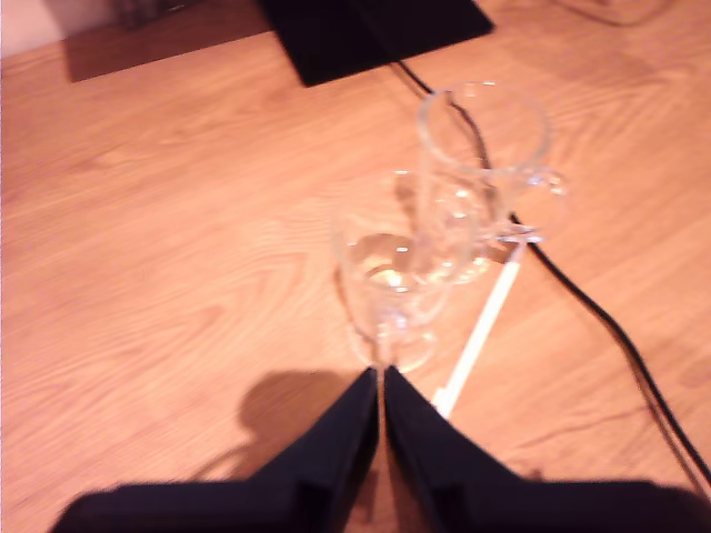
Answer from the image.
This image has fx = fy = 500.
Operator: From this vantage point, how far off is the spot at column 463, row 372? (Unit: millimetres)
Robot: Roughly 290 millimetres.
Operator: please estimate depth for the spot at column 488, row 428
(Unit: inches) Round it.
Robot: 11 inches, roughly.
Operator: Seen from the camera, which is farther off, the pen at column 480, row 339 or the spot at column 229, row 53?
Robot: It's the spot at column 229, row 53.
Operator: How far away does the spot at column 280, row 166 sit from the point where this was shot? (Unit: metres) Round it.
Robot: It's 0.38 metres away.
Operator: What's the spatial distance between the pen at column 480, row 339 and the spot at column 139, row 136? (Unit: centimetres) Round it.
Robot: 30 centimetres or so.
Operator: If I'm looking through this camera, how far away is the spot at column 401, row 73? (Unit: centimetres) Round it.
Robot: Maybe 43 centimetres.
